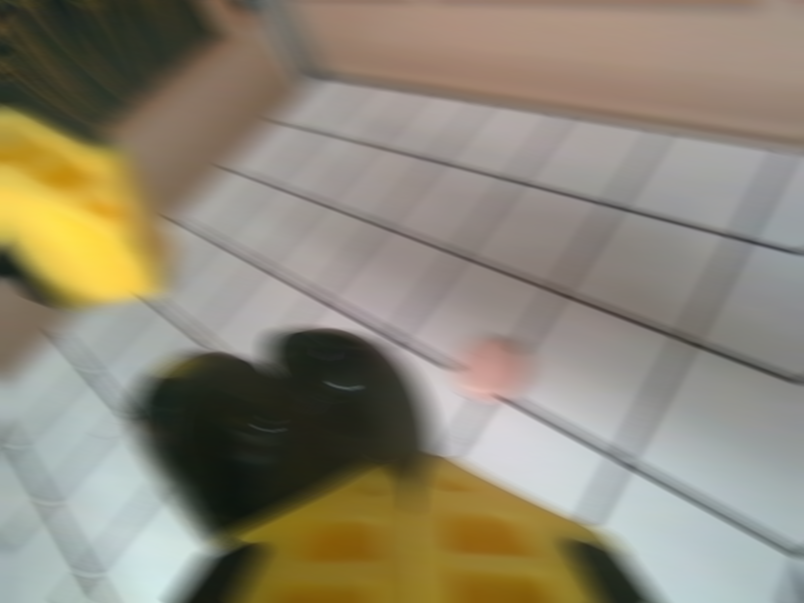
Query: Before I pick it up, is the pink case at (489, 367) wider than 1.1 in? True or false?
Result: true
